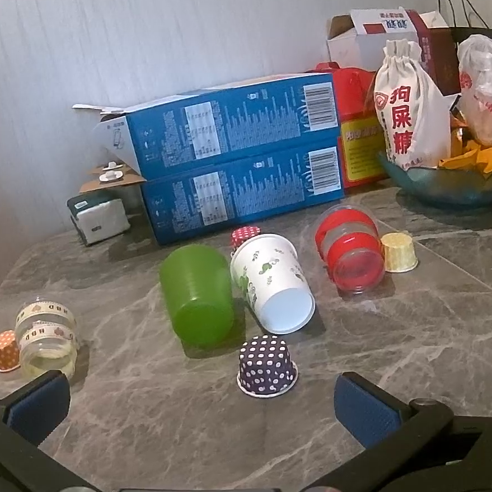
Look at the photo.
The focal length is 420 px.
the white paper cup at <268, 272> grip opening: 5.6 centimeters
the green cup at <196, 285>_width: 6.1 centimeters
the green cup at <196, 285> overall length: 10.1 centimeters
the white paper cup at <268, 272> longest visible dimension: 9.8 centimeters
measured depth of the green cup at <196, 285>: 37.9 centimeters
